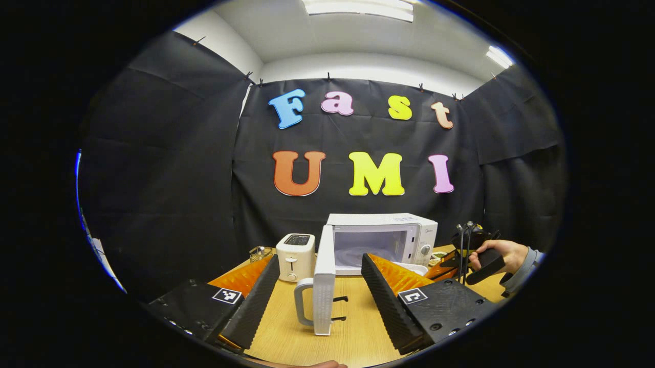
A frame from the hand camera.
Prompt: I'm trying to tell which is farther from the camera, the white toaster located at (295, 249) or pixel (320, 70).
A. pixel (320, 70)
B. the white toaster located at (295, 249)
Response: A.

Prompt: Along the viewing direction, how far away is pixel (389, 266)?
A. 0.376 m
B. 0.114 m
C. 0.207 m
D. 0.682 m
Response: B.

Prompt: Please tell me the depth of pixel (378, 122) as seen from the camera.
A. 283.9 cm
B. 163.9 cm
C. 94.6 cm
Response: C.

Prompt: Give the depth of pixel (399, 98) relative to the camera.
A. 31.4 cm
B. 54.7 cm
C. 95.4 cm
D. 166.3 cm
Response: C.

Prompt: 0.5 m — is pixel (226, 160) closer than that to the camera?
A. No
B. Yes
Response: A.

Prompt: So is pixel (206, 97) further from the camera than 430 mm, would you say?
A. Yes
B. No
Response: A.

